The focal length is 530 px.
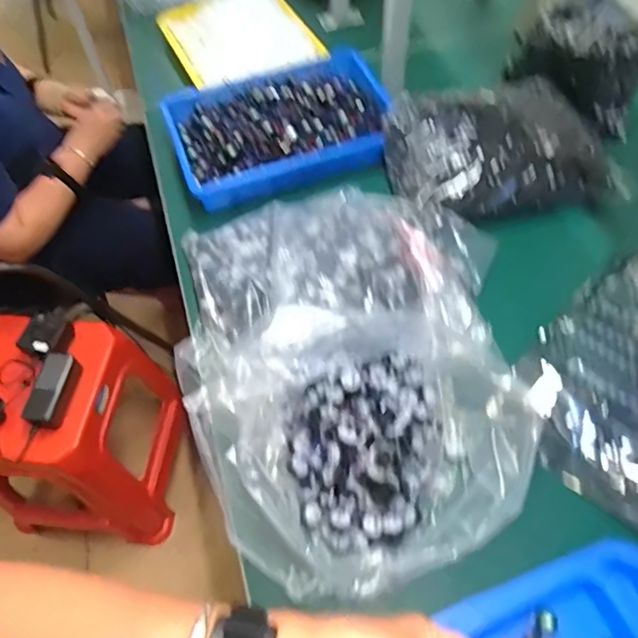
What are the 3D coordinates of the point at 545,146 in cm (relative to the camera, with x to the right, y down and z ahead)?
(33.3, -25.3, 78.6)

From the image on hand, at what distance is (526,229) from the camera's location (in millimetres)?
839

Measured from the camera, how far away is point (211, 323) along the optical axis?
2.390 ft

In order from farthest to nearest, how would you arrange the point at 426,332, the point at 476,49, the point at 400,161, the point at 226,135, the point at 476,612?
the point at 476,49 > the point at 226,135 > the point at 400,161 > the point at 426,332 > the point at 476,612

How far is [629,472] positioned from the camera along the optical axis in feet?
2.034

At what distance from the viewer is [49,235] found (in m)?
1.054

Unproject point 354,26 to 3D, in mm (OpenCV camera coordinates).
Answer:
(79, -652, 1193)

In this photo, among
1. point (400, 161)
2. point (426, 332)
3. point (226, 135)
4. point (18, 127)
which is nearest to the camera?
point (426, 332)

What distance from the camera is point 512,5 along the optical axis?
1.220 m

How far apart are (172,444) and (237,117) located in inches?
30.75

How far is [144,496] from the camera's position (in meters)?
1.210

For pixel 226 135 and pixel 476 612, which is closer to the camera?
pixel 476 612

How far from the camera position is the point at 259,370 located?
54.7 cm

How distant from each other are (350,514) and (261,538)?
3.90 inches

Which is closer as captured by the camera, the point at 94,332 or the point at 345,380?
the point at 345,380

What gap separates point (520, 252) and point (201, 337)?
51.4cm

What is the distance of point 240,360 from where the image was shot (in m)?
0.547

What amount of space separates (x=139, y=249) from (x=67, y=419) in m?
0.587

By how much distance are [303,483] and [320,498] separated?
2.5cm

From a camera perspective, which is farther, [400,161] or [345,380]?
[400,161]

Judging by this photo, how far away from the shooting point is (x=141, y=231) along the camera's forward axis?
1.396m

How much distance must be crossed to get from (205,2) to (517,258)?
84.4 centimetres

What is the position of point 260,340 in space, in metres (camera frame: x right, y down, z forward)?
(-0.060, 0.022, 0.546)
